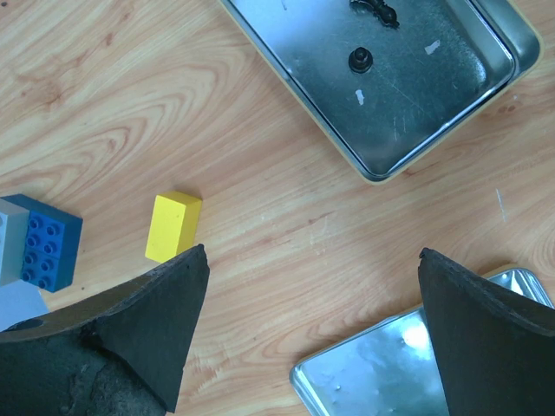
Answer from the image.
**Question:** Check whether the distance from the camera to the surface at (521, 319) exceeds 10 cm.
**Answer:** no

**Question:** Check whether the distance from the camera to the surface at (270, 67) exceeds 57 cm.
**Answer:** no

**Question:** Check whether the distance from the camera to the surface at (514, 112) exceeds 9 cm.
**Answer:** yes

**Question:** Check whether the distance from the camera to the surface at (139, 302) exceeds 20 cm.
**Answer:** no

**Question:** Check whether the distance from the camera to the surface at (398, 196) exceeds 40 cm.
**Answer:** no

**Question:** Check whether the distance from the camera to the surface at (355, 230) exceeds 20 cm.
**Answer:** yes

